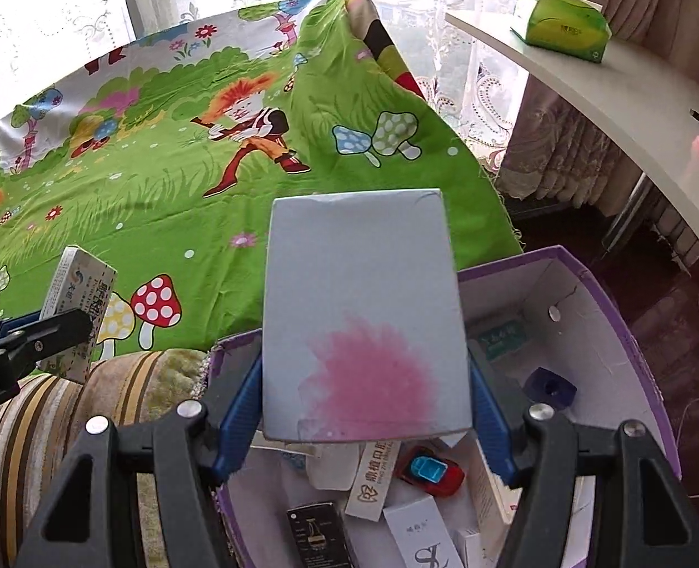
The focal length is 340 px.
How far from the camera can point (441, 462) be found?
245 mm

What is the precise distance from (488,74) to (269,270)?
91.4 centimetres

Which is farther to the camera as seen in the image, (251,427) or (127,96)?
(127,96)

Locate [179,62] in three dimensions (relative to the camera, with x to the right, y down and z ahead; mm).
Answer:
(-325, -399, 479)

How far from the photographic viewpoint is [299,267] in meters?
0.116

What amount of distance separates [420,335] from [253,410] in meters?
0.057

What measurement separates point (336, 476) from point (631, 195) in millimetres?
712

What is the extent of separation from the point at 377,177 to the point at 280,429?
0.847 ft

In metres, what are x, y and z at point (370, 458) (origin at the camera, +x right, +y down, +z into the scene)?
(0.016, 0.153, 0.271)

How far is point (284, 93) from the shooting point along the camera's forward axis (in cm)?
41.8

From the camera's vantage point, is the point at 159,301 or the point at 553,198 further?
the point at 553,198

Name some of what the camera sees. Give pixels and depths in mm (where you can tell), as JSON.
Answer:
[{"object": "black carton", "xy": [326, 554]}, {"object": "green-printed carton", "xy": [500, 334], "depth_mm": 329}, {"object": "long white carton", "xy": [372, 478], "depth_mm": 260}, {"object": "wide pale-blue box", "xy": [362, 317], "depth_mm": 109}, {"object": "dark blue cube", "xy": [552, 387], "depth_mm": 283}, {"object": "white carton marked SL", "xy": [423, 552]}]

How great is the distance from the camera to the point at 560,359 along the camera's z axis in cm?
29.6

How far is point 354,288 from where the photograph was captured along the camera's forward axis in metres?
0.112

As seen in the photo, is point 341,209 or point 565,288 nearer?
point 341,209

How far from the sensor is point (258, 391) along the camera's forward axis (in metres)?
0.100

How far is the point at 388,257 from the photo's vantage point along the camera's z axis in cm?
11.5

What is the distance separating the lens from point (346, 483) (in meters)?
0.262
